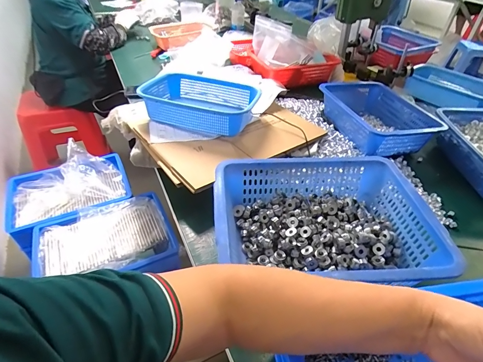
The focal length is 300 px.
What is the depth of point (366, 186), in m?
0.49
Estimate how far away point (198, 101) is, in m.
0.77
